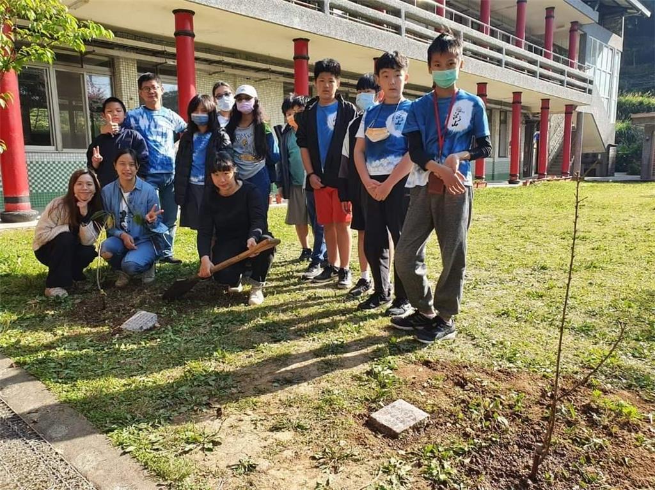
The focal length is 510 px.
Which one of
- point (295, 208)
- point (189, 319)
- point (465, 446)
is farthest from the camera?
point (295, 208)

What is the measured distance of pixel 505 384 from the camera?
8.29 ft

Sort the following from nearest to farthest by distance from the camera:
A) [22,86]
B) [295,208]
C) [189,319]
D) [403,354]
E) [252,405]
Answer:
1. [252,405]
2. [403,354]
3. [189,319]
4. [295,208]
5. [22,86]

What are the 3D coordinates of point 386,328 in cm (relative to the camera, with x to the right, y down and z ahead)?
(39, 55, 333)

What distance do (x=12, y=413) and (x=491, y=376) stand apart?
7.60 ft

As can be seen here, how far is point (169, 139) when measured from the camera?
4.95 metres

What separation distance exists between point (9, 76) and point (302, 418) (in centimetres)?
725

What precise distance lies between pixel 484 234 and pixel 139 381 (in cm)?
558

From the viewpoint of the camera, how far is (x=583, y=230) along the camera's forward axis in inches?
289

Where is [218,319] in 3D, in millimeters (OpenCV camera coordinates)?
(-765, 521, 3568)

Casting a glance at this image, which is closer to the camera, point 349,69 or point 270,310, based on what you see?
point 270,310

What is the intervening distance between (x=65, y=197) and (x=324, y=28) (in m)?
7.24

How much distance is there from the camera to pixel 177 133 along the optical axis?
16.8 feet

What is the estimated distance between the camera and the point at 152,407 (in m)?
2.38

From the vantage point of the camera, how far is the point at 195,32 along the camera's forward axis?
9.77 metres

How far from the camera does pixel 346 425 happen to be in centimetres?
219

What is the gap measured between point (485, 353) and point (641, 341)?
1.02m

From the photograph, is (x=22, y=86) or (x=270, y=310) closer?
(x=270, y=310)

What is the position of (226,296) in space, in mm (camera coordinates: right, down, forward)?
(-815, 417, 4090)

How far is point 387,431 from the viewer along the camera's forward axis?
2.13 meters

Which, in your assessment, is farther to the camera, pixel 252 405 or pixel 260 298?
pixel 260 298

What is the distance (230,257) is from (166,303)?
1.96 ft

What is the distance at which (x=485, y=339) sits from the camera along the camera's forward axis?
3152mm
